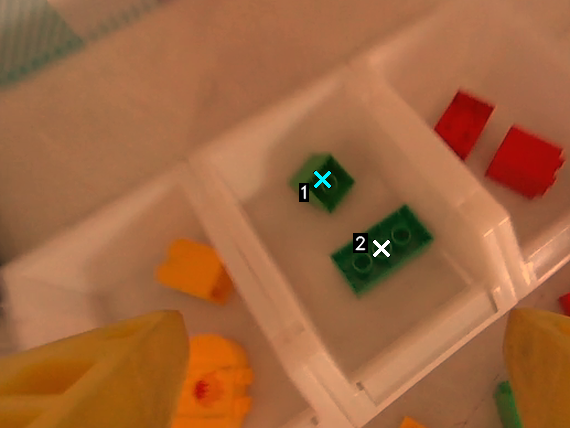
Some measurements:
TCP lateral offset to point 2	Right by 2.7cm.
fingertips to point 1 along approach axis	21.2cm.
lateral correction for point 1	Left by 1.4cm.
